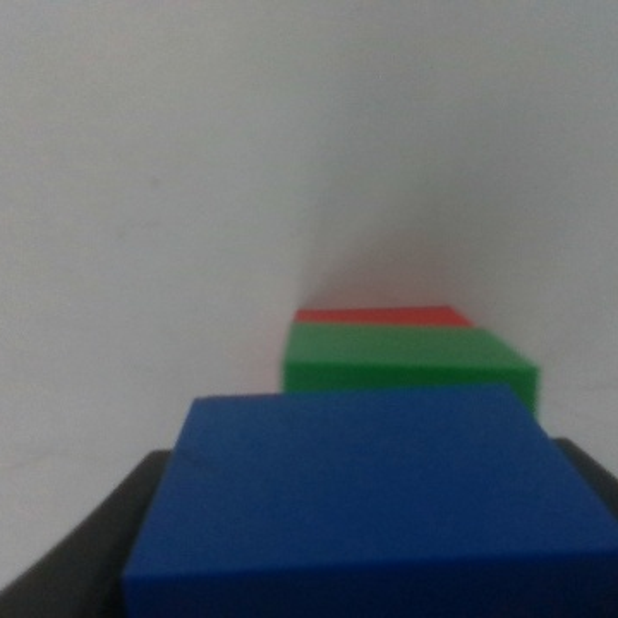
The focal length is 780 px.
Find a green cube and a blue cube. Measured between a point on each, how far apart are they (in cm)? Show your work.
Green cube: pixel (342, 357), depth ≈ 19.1 cm
Blue cube: pixel (397, 503), depth ≈ 12.1 cm
Difference in the image plane ≈ 2.0 cm
Depth difference = 19.1 - 12.1 = 7.0 cm
Total distance = √(difference in the image plane² + depth difference²) = √(2.0² + 7.0²) = 7.3 cm
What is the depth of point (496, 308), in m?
0.258
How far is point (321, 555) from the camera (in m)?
0.107
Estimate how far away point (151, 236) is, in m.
0.246
